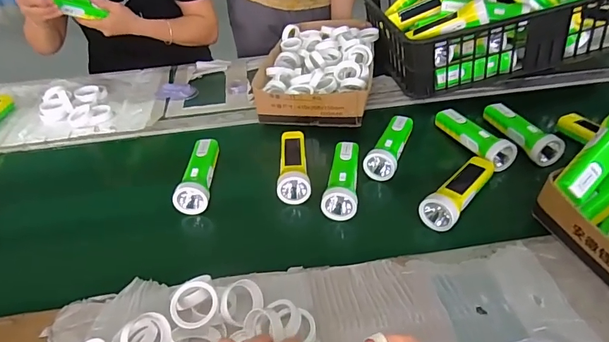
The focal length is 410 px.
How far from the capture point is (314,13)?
1.06 meters

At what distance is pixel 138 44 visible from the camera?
101.4 cm

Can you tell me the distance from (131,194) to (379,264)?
2.168 feet

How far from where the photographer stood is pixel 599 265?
1.619 ft

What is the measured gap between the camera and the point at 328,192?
60.6 cm

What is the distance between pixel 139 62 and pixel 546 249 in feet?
3.15

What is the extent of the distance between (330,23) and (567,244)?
64.5 cm

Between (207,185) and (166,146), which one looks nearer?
(207,185)

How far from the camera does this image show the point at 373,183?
0.69 metres

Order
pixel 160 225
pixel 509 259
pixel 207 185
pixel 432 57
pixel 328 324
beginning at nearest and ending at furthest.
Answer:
pixel 328 324
pixel 509 259
pixel 207 185
pixel 432 57
pixel 160 225

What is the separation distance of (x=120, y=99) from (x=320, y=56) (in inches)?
16.55

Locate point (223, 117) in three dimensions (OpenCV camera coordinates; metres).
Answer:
(-0.159, -0.105, 0.808)

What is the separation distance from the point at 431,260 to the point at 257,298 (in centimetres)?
23.1

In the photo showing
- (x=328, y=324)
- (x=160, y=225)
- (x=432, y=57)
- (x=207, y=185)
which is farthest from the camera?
(x=160, y=225)

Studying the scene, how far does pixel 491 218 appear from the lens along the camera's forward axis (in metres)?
0.71

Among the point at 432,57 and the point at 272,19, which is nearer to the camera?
the point at 432,57

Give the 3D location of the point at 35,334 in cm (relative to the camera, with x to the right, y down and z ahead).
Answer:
(-31.3, 19.1, 48.0)

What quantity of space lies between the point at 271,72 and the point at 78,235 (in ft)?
1.71

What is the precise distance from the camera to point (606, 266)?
48.2 cm

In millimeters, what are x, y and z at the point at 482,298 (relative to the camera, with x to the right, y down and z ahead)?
(215, 154, 497)

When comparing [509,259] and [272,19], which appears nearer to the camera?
[509,259]

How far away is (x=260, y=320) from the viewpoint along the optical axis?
0.47 metres

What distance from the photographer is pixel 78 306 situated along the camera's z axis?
1.652 feet
